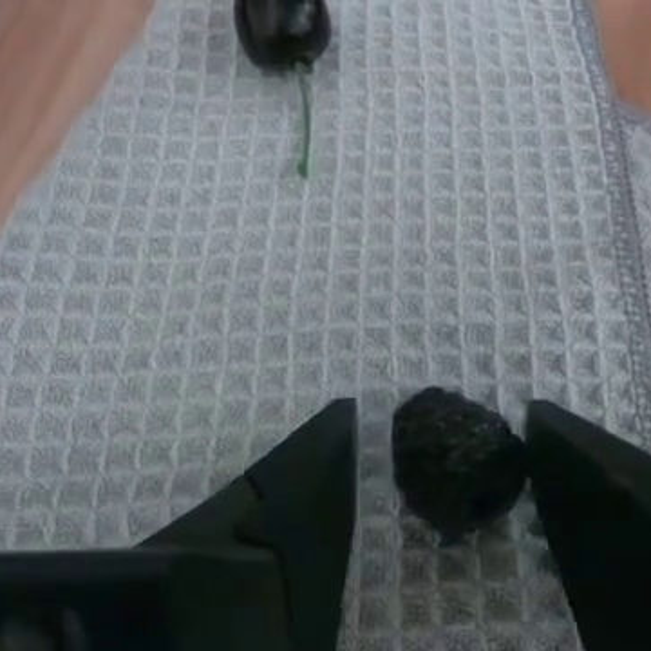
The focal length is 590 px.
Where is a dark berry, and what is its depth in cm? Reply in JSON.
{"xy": [458, 460], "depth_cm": 9.9}
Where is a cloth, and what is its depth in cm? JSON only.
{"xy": [422, 254], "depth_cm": 13.2}
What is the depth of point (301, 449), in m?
0.080
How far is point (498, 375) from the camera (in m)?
0.120
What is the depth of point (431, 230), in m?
0.134
